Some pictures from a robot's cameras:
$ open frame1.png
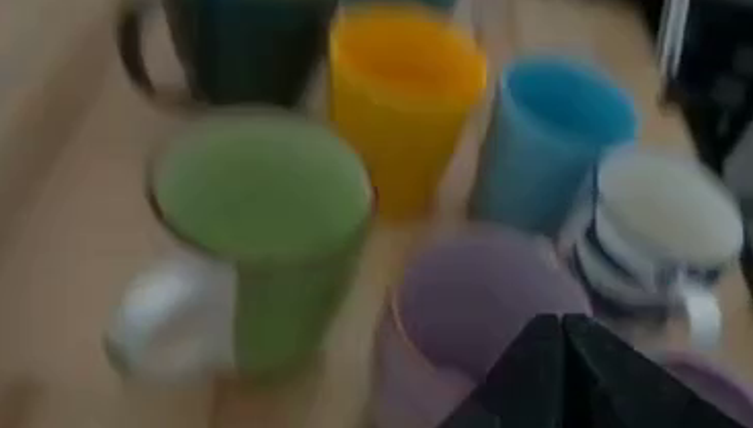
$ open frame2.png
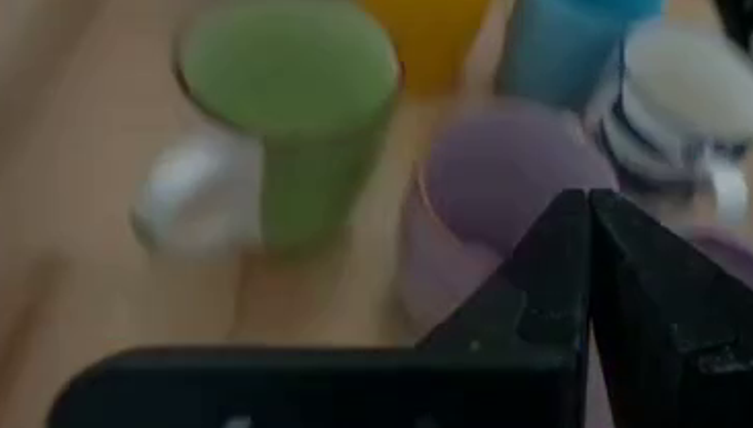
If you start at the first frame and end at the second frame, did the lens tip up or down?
down
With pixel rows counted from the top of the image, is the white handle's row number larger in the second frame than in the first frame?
no
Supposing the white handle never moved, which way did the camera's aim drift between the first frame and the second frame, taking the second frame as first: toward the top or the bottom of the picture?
the top
